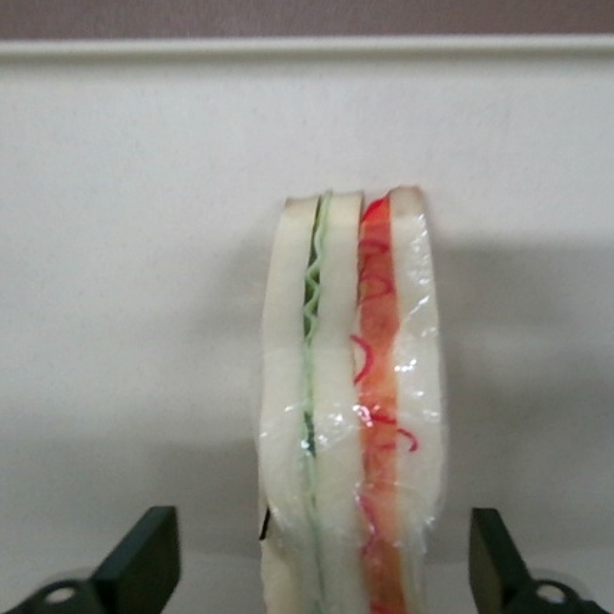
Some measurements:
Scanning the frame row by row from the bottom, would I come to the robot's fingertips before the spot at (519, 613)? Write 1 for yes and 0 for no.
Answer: 0.
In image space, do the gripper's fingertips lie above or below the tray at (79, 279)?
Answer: In the 2D image, the gripper's fingertips are below the tray at (79, 279).
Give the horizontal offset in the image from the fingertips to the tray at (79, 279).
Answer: 3.6 inches to the left, approximately.
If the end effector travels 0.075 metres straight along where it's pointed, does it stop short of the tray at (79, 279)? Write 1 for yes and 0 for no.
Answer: 0
